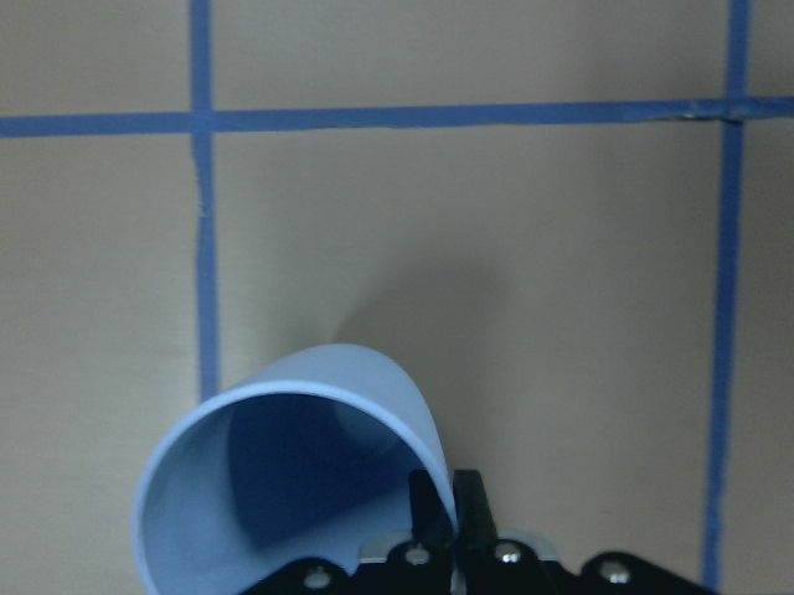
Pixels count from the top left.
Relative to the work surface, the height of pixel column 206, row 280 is 0.0 inches.
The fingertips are 4.4 inches off the work surface.
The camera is 10.5 inches above the work surface.
